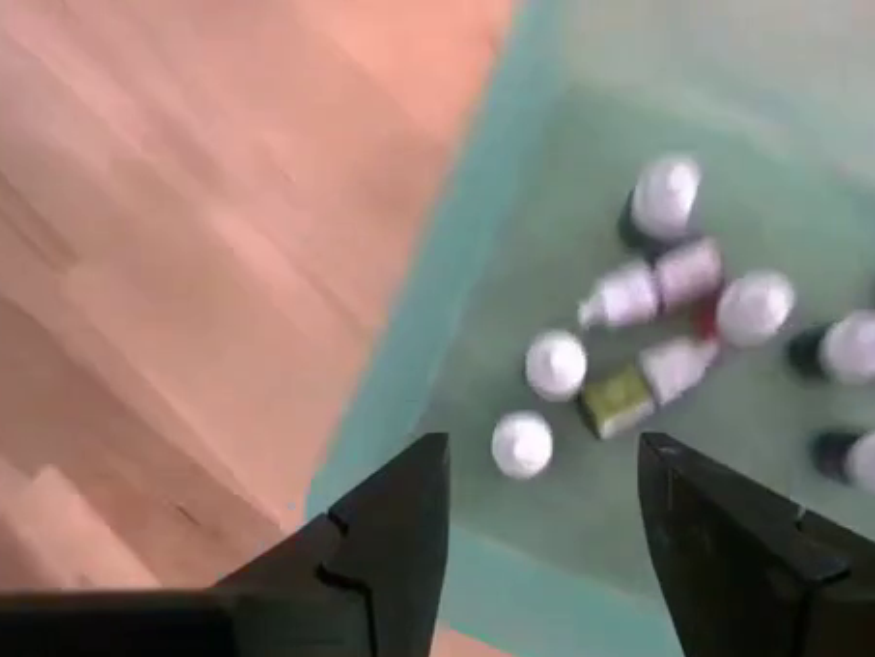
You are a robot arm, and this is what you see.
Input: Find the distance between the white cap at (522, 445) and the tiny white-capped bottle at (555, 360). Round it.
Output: Somewhere around 3 cm.
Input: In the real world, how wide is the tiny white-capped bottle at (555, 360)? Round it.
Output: Best guess: 2 cm.
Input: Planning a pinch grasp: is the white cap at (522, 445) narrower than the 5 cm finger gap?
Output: yes
